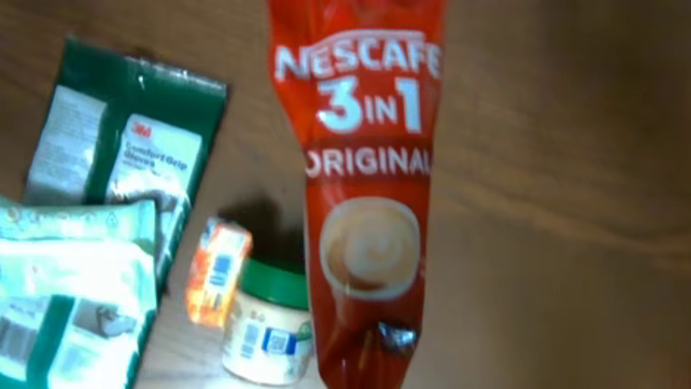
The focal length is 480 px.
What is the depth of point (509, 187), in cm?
38.4
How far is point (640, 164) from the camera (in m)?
0.379
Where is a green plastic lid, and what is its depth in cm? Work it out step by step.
Position in the image: (277, 286)
Endpoints: (271, 303), (281, 269)
Apparent span = √((281 − 271)² + (303 − 269)²) = 35 px
Physical span ≈ 2.4 cm
Depth = focal length × physical span ÷ apparent span = 480 × 2.4 ÷ 35 = 32.9 cm
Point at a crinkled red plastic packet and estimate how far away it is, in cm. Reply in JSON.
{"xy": [355, 53], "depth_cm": 8.3}
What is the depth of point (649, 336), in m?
0.388
